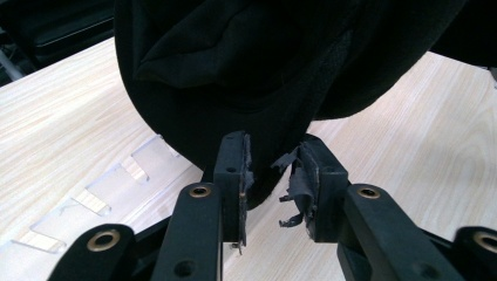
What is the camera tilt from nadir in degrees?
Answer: 40°
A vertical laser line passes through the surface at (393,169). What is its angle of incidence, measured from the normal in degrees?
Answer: 0°
